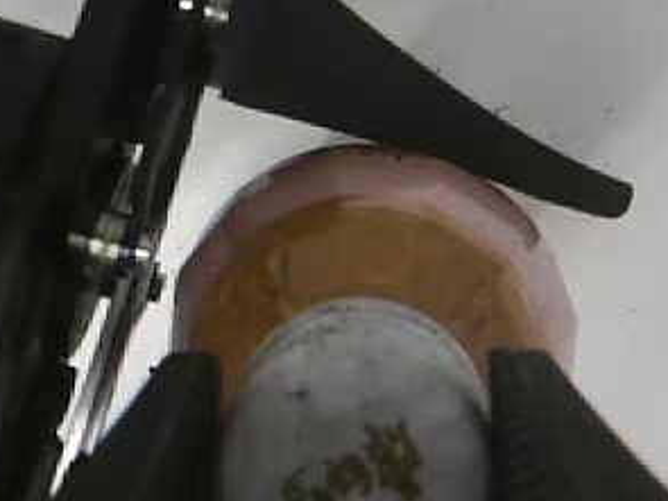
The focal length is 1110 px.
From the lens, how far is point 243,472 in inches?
4.39

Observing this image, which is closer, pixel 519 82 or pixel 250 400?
pixel 250 400

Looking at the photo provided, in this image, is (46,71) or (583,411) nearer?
(583,411)

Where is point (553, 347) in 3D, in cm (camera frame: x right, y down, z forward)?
(3.3, 1.4, 16.4)

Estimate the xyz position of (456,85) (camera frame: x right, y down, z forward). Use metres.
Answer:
(0.036, -0.048, 0.321)

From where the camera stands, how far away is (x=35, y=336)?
155mm

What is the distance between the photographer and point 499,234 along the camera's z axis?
160 millimetres

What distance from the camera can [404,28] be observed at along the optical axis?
1.047 ft

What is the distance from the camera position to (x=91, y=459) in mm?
96

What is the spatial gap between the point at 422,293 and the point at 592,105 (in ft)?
0.616

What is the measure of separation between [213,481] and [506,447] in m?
0.029

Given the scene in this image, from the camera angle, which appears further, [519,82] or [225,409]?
[519,82]

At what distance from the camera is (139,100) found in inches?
6.55

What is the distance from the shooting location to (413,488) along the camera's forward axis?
110 millimetres

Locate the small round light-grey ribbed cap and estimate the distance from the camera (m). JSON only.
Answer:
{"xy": [354, 481], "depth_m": 0.110}

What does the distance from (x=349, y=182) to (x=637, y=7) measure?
185mm

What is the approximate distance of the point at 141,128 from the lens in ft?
0.549

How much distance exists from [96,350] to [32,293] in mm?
38
